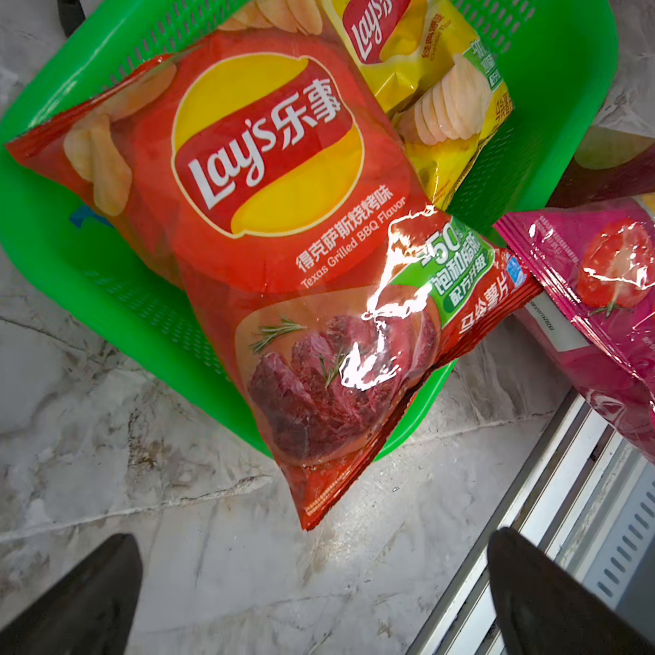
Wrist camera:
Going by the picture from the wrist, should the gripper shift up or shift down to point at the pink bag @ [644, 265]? Up.
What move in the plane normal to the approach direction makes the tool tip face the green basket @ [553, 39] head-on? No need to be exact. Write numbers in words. Eighteen centimetres to the right, then fifteen centimetres up.
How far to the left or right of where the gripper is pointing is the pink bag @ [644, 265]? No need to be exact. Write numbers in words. Eighteen centimetres to the right.
